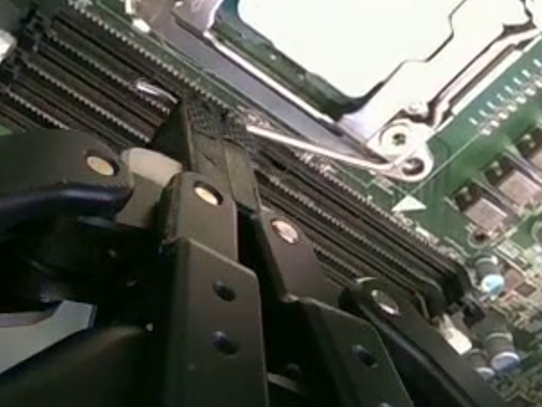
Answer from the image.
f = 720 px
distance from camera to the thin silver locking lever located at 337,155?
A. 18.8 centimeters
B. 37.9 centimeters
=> A
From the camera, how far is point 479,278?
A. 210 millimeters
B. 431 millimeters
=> A
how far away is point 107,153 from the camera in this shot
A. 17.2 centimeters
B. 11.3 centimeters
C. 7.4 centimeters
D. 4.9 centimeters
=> B
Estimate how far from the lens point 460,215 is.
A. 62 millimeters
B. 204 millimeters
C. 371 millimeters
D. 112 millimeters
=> B
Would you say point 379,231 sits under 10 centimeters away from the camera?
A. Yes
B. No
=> B
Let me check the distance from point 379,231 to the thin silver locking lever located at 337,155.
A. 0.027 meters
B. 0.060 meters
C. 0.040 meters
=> A
